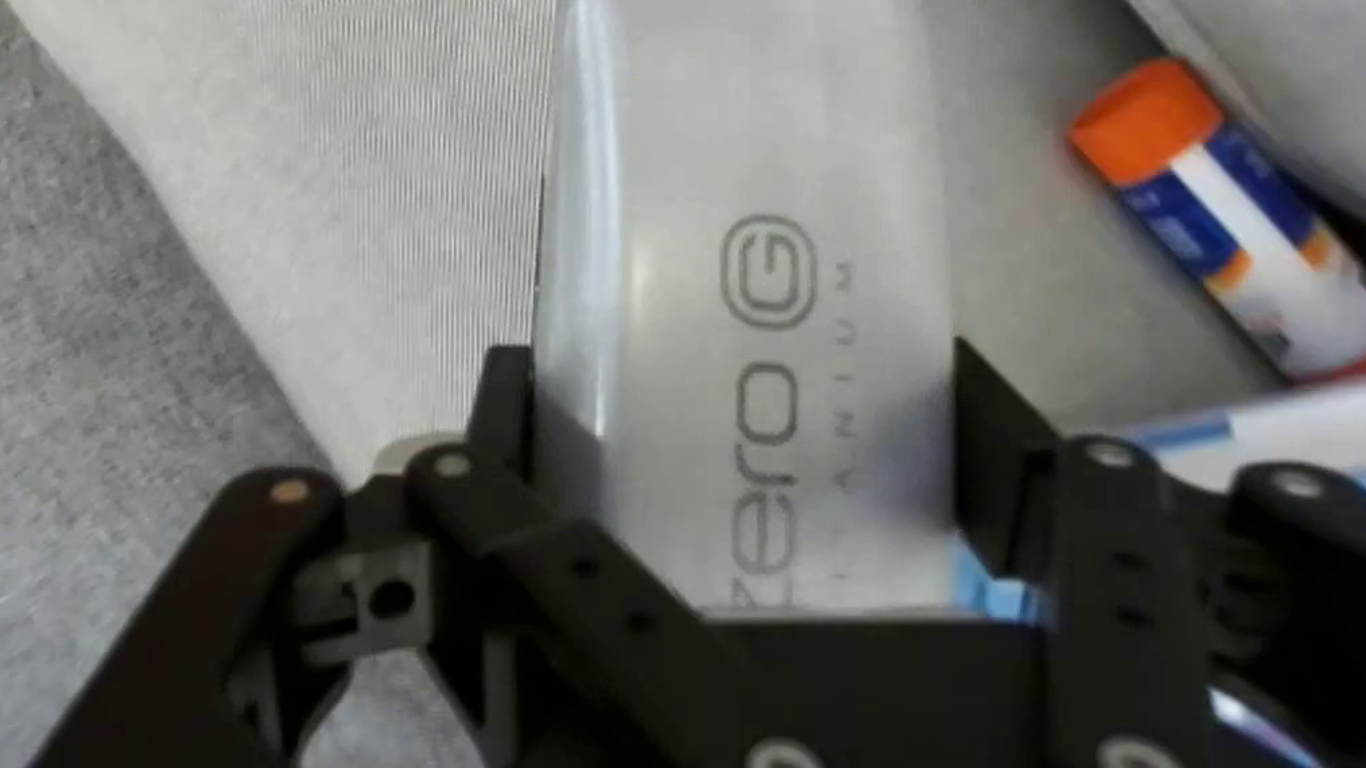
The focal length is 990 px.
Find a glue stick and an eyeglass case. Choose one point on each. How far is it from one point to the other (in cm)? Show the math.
Glue stick: pixel (1222, 217), depth ~ 23.0 cm
Eyeglass case: pixel (737, 135), depth ~ 15.0 cm
Gap across the image ~ 12.9 cm
Depth gap = 23.0 - 15.0 = 8.0 cm
Straight-line distance = sqrt(gap across the image**2 + depth gap**2) = sqrt(12.9**2 + 8.0**2) = 15.2 cm
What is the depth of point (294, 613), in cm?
10.4
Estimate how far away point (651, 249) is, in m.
0.145
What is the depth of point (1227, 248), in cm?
23.3
